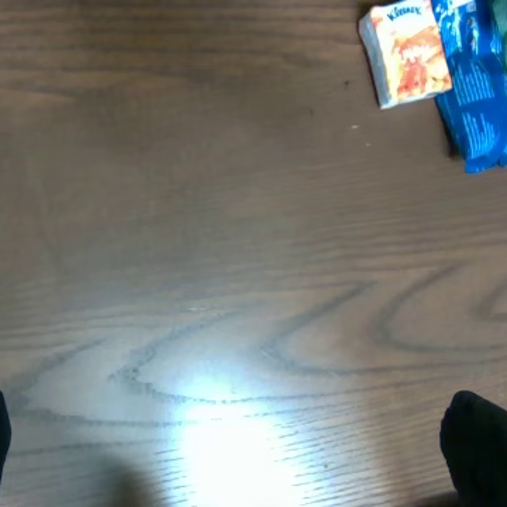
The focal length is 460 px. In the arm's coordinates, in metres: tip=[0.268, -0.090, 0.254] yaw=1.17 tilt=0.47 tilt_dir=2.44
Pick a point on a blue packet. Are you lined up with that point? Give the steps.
Blue packet: at (475, 106)
Going straight down, the gripper lands at: (169, 293)
Gap right in the picture: about 0.240 m
Gap up in the picture: about 0.152 m
Picture right, in the arm's axes = (cos(yaw), sin(yaw)) = (cos(1.17), sin(1.17)) = (0.390, 0.921)
Picture up, in the arm's axes = (-sin(yaw), cos(yaw)) = (-0.921, 0.390)
Move = gap right * picture right + gap up * picture up = 0.240 * (0.390, 0.921) + 0.152 * (-0.921, 0.390) = (-0.046, 0.280) m
New position = tip + move = (0.268, -0.090) + (-0.046, 0.280) = (0.222, 0.190) m
Distance to move = sqrt((-0.046)^2 + 0.280^2) = 0.284 m
Lined up (within 0.02 m)? 0.284 >= 0.02, so no
